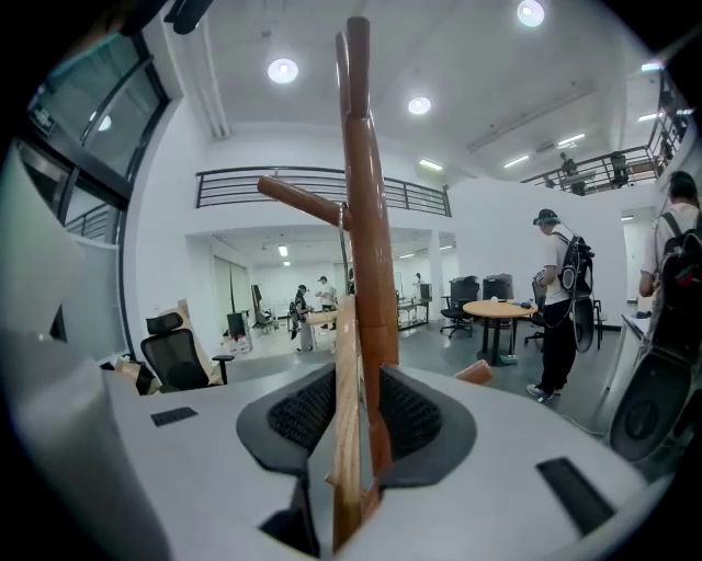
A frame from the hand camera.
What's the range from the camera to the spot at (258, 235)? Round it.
3.4 m

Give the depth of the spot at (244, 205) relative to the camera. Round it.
2.7 m

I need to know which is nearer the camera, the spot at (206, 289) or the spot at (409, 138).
The spot at (206, 289)

